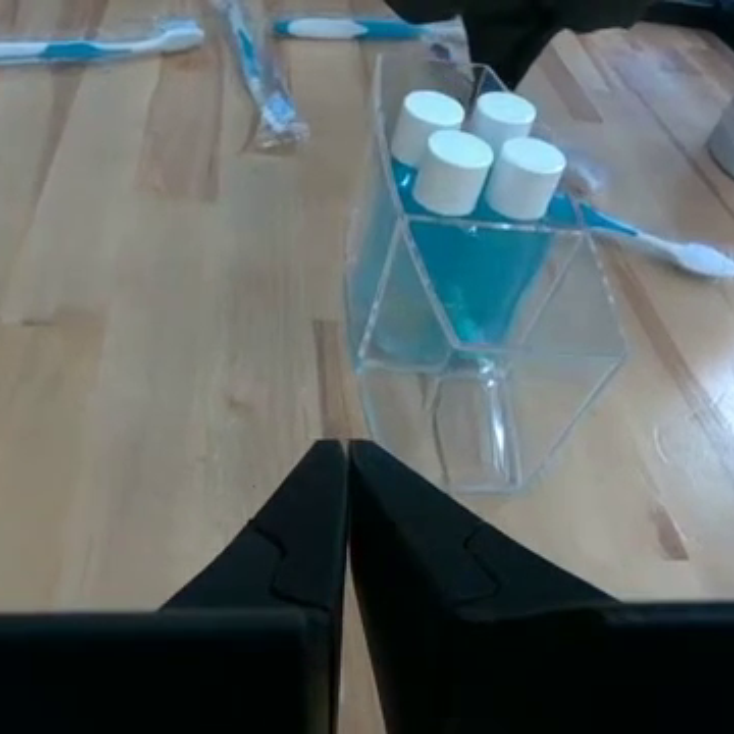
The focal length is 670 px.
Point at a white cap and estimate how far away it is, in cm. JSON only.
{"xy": [449, 180], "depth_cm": 21.8}
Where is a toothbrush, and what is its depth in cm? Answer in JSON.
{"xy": [178, 37], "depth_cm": 44.3}
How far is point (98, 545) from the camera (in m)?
0.214
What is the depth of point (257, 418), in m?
0.256
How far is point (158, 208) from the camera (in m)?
0.332
